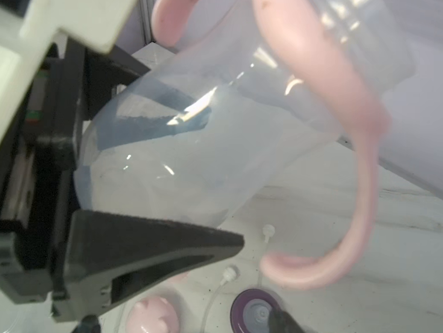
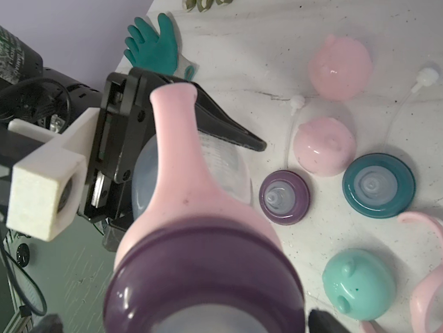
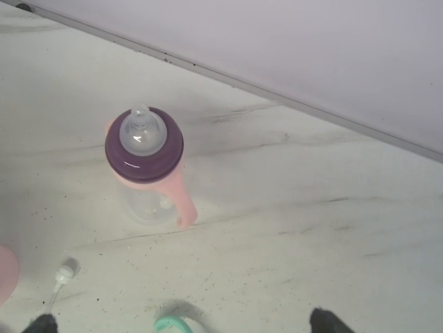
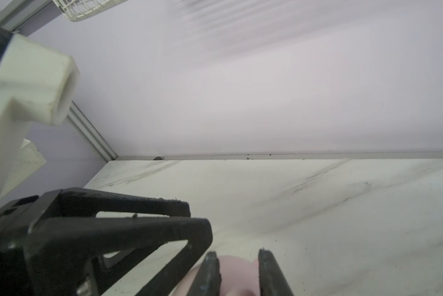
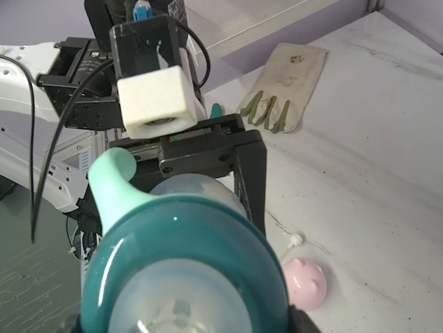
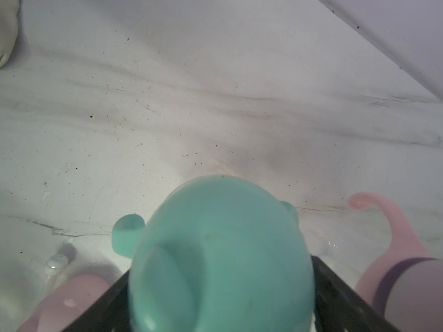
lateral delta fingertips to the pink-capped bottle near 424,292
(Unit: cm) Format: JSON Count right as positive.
{"right_cm": 9}
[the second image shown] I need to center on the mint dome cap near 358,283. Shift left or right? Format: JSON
{"value": "right"}
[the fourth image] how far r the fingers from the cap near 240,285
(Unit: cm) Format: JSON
{"value_cm": 1}
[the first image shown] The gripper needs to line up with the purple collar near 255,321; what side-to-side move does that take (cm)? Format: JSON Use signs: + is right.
{"right_cm": 9}
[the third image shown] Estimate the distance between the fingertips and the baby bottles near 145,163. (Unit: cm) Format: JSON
{"value_cm": 15}
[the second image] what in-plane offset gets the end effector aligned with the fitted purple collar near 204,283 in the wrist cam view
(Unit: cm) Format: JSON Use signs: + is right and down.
{"right_cm": 1, "down_cm": -3}
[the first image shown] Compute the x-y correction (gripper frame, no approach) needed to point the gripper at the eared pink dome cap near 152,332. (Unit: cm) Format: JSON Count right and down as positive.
{"right_cm": -4, "down_cm": 22}
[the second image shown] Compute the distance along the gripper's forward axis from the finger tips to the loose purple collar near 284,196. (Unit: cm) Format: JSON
{"value_cm": 25}
